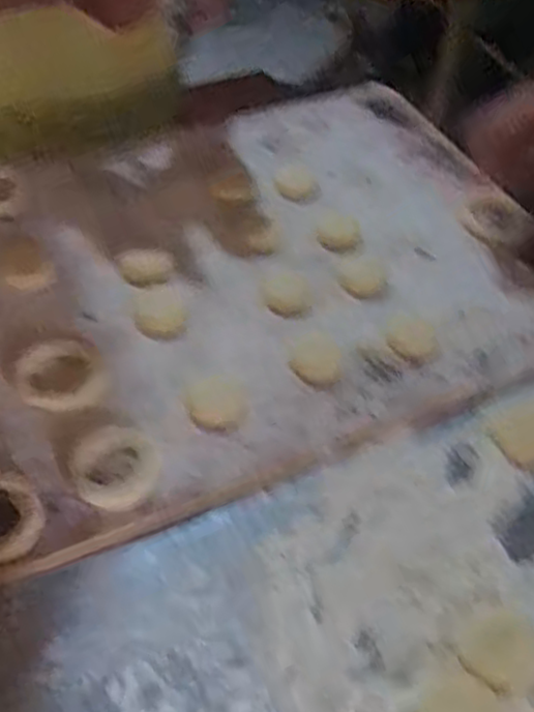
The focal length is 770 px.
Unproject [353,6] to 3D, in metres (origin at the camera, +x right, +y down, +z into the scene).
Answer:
(0.245, -0.992, 2.155)

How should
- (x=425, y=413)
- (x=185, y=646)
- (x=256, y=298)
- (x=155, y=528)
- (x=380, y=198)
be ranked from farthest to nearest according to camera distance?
(x=380, y=198)
(x=256, y=298)
(x=425, y=413)
(x=155, y=528)
(x=185, y=646)

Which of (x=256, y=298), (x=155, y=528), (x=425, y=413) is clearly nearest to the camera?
(x=155, y=528)

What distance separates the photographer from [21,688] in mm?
434

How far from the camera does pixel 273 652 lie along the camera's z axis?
0.462 meters

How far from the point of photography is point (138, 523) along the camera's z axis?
0.507m

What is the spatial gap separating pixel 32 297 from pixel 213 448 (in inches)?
8.23

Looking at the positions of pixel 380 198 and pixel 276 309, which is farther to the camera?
pixel 380 198

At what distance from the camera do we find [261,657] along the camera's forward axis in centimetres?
46.0

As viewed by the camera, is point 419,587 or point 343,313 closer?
point 419,587

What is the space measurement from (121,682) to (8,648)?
7.0 centimetres

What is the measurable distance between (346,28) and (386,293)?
5.784ft

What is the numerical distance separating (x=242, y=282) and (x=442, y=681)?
359mm

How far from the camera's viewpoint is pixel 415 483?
1.800 feet

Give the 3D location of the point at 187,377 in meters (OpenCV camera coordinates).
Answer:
(-0.061, 0.016, 0.595)

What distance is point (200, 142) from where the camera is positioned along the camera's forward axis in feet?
2.694

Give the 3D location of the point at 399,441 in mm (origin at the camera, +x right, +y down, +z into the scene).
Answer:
(99, 63, 571)

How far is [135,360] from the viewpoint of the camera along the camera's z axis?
23.48 inches

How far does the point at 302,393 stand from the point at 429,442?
4.02 inches

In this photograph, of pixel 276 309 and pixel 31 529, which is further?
pixel 276 309

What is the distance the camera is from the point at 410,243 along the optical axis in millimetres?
736

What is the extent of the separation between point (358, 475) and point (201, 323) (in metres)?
0.187

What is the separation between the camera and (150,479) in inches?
20.80
